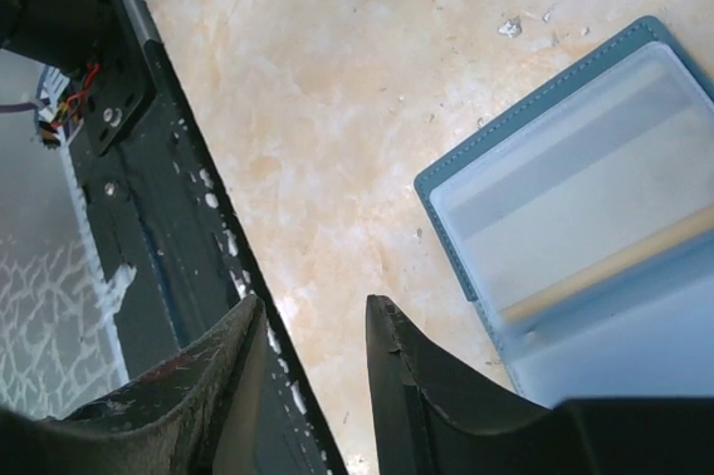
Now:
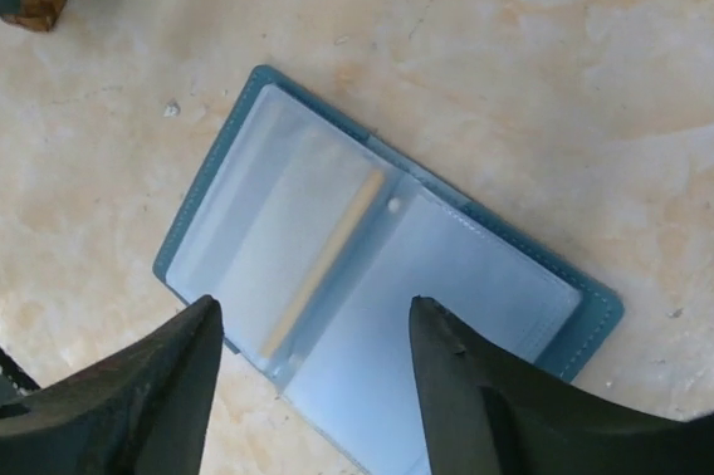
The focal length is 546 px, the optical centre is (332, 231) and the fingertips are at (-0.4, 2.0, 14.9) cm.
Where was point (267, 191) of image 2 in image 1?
[597, 156]
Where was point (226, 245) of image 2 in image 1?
[518, 191]
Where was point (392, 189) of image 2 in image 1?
out of view
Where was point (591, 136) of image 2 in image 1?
out of view
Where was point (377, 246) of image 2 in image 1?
[705, 272]
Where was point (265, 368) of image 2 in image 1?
[496, 330]
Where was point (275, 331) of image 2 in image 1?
[526, 301]
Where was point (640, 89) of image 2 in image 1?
out of view
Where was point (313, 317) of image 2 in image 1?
[580, 309]
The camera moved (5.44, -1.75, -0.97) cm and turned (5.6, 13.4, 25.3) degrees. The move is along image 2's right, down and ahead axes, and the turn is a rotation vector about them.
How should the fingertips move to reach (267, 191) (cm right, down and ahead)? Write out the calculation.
Same point in image 1: (597, 156)
Lens distortion: small
With the camera's turn undone = (597, 156) rotated by (-5.6, -13.4, -25.3) degrees = (414, 141)
Disparity in x = 414 - 267 = 147 px
Pixels from centre = 414 - 332 = 82 px
Depth = (focal length * move right - pixels from centre * move ahead) / disparity = (546 * 5.44 - 82 * (-0.97)) / 147 = (2970.24 - (-79.54)) / 147 = 3049.78 / 147 = 20.7 cm
Right of the camera = (x - centre x) * depth / focal length = (267 - 332) * 20.7 / 546 = -2.5 cm
Down from the camera = (y - centre y) * depth / focal length = (191 - 231) * 20.7 / 546 = -1.5 cm
From the fingertips = (right, down, depth) - fingertips = (-2.5, -1.5, 20.7) - (-0.4, 2.0, 14.9) = (-2.1, -3.5, 5.8) cm
If I closed now, would that point be between the fingertips? no
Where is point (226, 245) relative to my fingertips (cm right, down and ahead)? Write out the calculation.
Same point in image 1: (518, 191)
Lens distortion: small
With the camera's turn undone = (518, 191) rotated by (-5.6, -13.4, -25.3) degrees = (365, 199)
Disparity in x = 365 - 226 = 139 px
Pixels from centre = 365 - 332 = 33 px
Depth = (focal length * move right - pixels from centre * move ahead) / disparity = (546 * 5.44 - 33 * (-0.97)) / 139 = (2970.24 - (-32.01)) / 139 = 3002.25 / 139 = 21.6 cm
Right of the camera = (x - centre x) * depth / focal length = (226 - 332) * 21.6 / 546 = -4.2 cm
Down from the camera = (y - centre y) * depth / focal length = (245 - 231) * 21.6 / 546 = 0.6 cm
From the fingertips = (right, down, depth) - fingertips = (-4.2, 0.6, 21.6) - (-0.4, 2.0, 14.9) = (-3.8, -1.4, 6.7) cm
If I closed now, would that point be between the fingertips? no
